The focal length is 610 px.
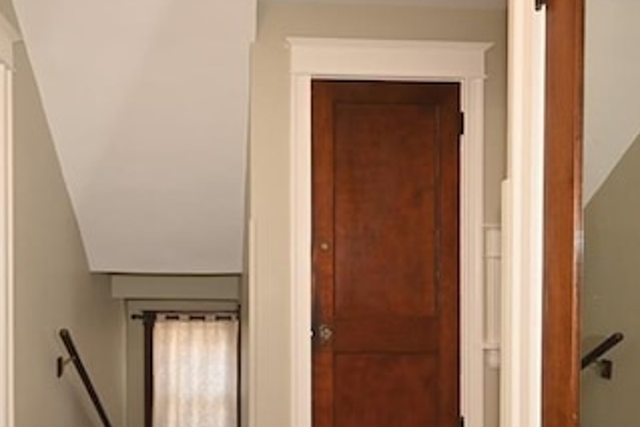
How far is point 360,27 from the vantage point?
340 centimetres

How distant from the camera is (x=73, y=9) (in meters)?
3.00

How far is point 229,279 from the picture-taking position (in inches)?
226

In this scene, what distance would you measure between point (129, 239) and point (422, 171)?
6.58ft

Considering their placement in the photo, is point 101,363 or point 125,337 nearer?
point 101,363

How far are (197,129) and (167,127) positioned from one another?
0.17 metres

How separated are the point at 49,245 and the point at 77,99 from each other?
85 cm

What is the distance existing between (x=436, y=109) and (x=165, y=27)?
4.90 ft

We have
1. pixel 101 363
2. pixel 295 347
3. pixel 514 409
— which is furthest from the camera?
pixel 101 363

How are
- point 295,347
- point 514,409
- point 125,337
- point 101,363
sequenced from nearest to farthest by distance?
point 514,409, point 295,347, point 101,363, point 125,337

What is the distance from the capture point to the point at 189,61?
128 inches

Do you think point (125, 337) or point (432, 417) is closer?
point (432, 417)

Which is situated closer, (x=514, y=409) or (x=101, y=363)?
(x=514, y=409)

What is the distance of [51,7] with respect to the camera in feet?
9.78

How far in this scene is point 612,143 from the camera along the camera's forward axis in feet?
4.79

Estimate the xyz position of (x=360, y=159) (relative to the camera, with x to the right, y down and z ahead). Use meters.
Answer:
(0.20, -0.28, 3.37)

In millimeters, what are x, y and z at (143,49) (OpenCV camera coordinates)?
(-929, -847, 3190)

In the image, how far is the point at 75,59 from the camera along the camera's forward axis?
10.4 feet

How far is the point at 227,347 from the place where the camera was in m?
6.25

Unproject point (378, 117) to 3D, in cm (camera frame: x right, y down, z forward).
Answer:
(30, -51, 341)

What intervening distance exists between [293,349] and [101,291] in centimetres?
249

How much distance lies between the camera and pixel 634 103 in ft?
4.76

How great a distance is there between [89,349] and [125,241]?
107 cm
